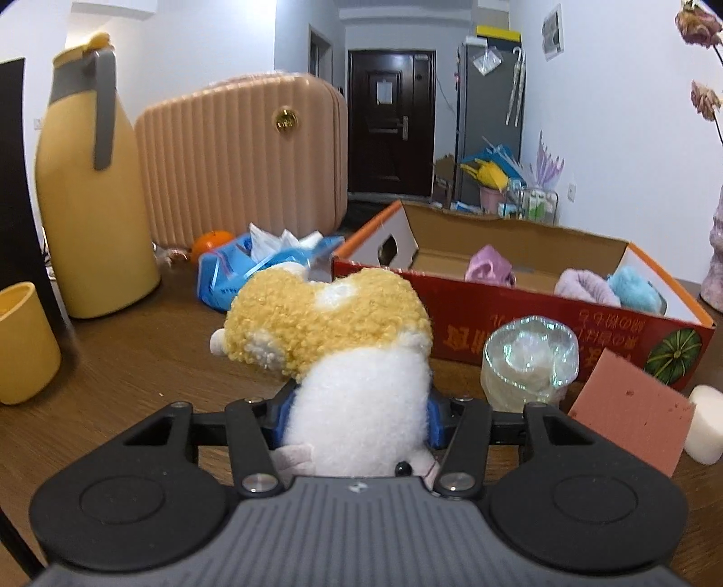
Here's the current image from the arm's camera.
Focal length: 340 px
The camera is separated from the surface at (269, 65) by 2.07 meters.
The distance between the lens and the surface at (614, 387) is 0.13 meters.
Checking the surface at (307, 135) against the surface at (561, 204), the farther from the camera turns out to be the surface at (561, 204).
